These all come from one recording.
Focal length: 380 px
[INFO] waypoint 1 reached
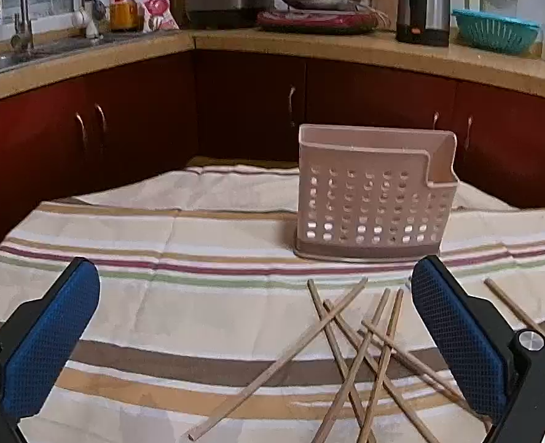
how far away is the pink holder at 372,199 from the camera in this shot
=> 39.4 cm.
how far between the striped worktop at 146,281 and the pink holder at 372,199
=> 26.2 cm.
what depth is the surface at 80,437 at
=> 24.1 cm.
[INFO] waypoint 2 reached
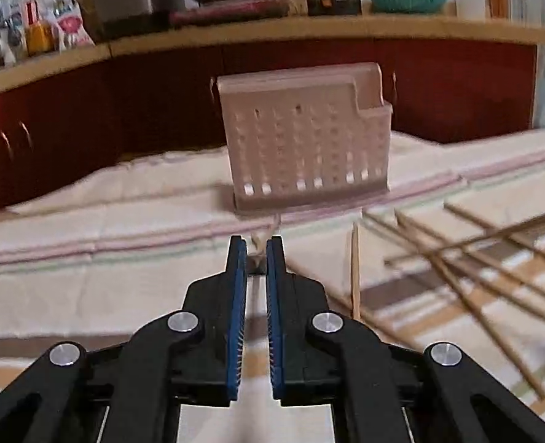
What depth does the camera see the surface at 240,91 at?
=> 34.6 cm.
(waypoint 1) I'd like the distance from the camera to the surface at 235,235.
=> 48.4 cm.
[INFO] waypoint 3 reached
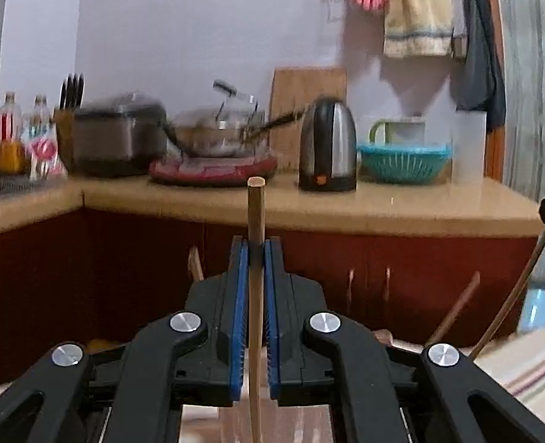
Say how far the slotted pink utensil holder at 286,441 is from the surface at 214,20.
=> 134.9 cm.
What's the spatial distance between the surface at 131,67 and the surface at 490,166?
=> 141.5 cm.
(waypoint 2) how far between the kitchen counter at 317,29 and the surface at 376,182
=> 46.3 cm.
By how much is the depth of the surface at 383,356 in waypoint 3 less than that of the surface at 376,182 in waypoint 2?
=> 35.5 cm.
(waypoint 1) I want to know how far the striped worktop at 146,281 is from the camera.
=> 40.5 cm.
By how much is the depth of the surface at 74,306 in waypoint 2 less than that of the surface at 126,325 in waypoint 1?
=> 4.8 cm.
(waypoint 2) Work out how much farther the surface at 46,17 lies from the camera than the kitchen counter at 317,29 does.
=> 26.0 cm.
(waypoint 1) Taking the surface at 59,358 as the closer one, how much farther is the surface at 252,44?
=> 78.6 cm.
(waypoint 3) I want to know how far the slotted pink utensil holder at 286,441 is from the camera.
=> 32.8 cm.
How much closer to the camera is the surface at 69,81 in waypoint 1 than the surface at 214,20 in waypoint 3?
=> 57.5 cm.
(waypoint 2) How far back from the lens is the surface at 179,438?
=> 20.1 cm.
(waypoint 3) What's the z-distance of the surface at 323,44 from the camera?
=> 118.0 cm.
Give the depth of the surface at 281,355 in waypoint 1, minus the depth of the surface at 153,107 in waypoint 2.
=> -63.2 cm.
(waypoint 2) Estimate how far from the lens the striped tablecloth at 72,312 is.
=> 29.5 cm.
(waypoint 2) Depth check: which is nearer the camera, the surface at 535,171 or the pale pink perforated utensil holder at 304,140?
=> The pale pink perforated utensil holder at 304,140.
